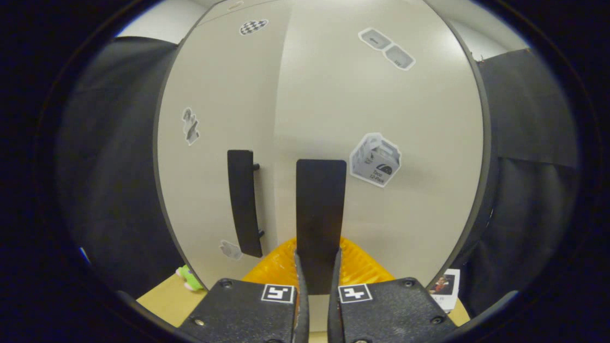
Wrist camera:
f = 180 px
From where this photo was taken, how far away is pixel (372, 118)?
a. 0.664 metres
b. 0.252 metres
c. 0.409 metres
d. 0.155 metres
d.
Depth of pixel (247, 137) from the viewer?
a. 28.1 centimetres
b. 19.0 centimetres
b.
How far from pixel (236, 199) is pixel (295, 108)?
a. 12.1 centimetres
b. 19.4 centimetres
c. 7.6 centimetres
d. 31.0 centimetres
a.
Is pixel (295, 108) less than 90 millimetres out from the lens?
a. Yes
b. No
b.
